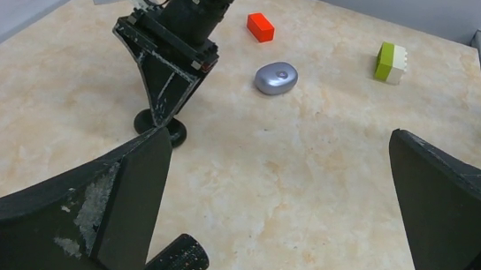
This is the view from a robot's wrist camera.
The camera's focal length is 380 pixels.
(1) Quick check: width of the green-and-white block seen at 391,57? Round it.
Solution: 5cm wide.
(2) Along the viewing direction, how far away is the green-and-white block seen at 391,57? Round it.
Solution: Depth: 61cm.
